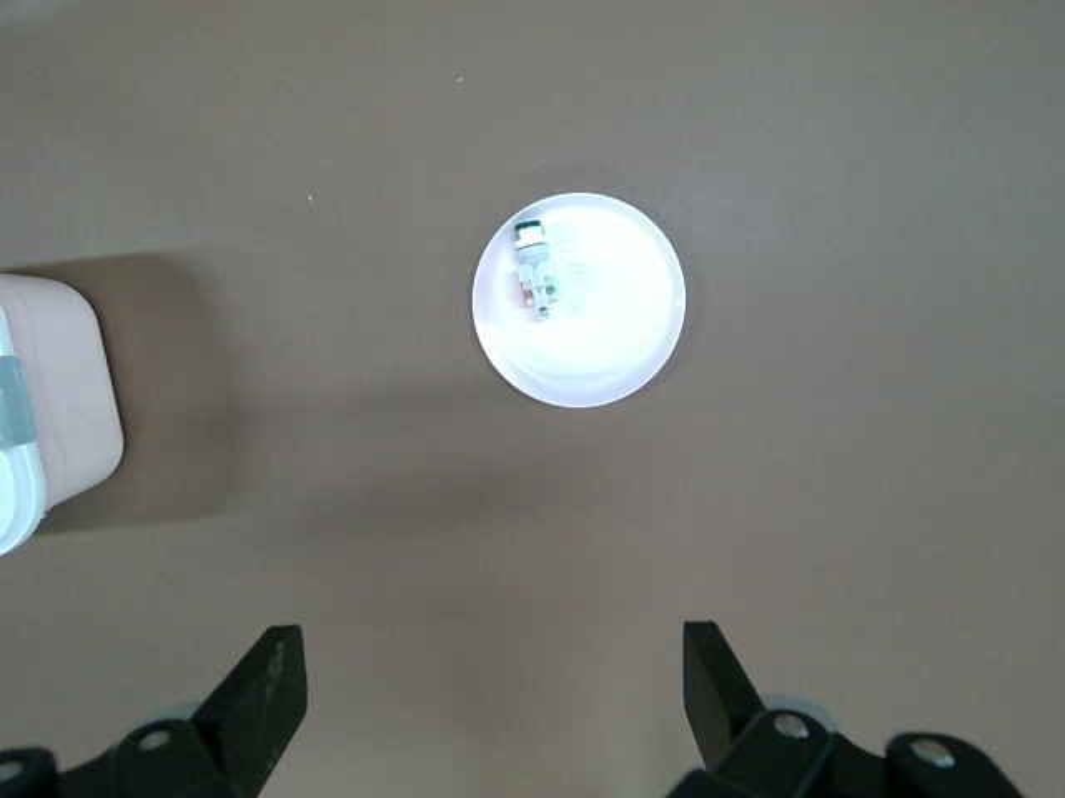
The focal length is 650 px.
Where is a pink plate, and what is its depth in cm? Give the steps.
Position in the image: (619, 343)
Endpoints: (579, 193), (579, 408)
Apparent size = 408 - 193 = 215 px
Actual size ≈ 18.8 cm
Depth = focal length × actual size / apparent size = 650 × 18.8 / 215 = 56.8 cm
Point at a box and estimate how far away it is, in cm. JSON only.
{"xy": [50, 416], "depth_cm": 51.3}
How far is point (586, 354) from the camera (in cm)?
58.4
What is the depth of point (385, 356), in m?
0.60
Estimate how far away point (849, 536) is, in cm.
59.8
